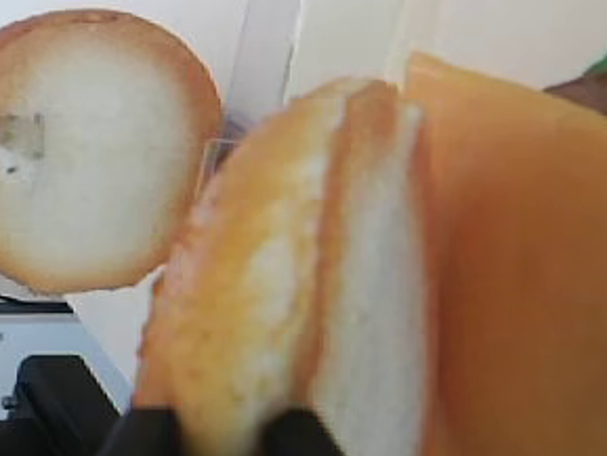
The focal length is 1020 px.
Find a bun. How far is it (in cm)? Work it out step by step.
Pixel: (78, 122)
Opposite edges: (17, 277), (122, 14)
Span in pixels = sqrt((122 - 17)**2 + (277 - 14)**2) = 283 px
Real span ~ 8.9 cm
Distance from the camera = focal length * real span / span in pixels = 1020 * 8.9 / 283 = 32.1 cm
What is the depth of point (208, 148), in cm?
33.2
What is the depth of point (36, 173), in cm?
31.7
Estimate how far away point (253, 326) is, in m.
0.115
